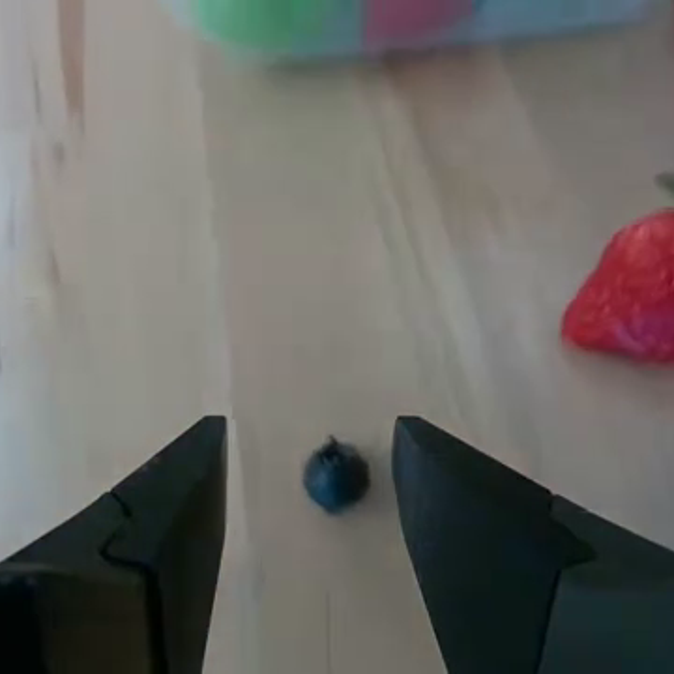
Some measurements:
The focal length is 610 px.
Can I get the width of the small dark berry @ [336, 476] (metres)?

0.015 metres

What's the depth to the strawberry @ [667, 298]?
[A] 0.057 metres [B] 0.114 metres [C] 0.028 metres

B

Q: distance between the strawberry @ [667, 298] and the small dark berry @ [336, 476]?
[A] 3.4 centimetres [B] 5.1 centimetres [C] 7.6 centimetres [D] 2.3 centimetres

C

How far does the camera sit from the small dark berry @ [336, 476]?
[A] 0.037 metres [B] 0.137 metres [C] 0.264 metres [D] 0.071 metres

B

